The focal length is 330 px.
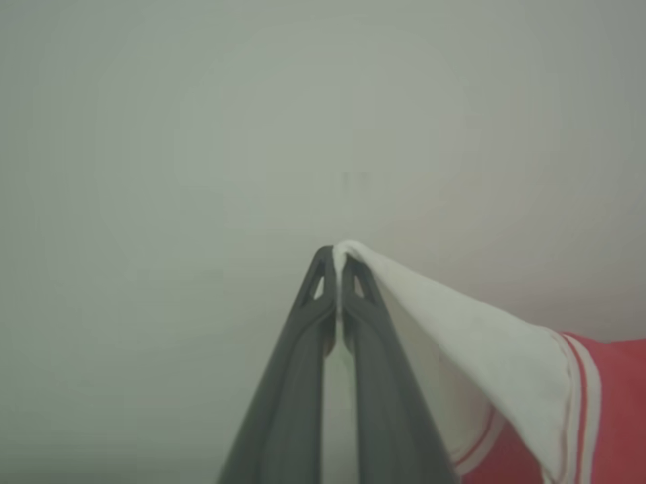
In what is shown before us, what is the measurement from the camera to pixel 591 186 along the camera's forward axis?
232mm

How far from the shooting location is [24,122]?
10.01 inches

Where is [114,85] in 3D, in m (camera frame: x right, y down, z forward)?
(-0.148, -0.112, 0.238)

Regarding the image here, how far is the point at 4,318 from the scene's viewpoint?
0.35 meters

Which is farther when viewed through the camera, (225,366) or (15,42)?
(225,366)

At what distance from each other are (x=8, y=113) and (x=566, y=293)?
47.5 cm

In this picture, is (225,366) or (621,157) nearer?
(621,157)

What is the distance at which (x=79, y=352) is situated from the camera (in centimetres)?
34.8

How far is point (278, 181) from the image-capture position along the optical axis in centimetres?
25.5

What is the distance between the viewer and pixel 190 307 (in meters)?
0.32

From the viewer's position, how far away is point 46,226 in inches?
11.60

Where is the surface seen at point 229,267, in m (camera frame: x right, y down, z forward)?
(-0.080, 0.021, 0.294)

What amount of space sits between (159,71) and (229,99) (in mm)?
56

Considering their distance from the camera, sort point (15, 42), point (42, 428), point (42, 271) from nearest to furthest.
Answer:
1. point (15, 42)
2. point (42, 271)
3. point (42, 428)

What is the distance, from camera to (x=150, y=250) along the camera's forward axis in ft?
0.97

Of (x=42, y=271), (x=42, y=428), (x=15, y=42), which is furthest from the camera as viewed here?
(x=42, y=428)

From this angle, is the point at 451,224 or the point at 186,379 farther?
the point at 186,379

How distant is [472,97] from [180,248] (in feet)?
0.88

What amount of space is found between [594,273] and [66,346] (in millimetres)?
506

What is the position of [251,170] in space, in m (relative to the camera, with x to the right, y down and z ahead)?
(-0.054, -0.055, 0.253)

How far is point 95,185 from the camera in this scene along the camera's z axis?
0.892 feet

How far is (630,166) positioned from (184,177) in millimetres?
352

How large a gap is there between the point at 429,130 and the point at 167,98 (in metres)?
0.19
